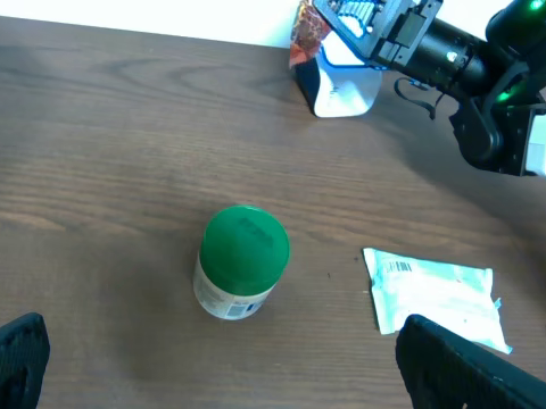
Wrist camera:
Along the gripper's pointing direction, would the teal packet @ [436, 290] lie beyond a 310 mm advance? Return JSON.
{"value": false}
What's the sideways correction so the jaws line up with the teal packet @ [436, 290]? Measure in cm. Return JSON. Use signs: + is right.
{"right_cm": 19.8}
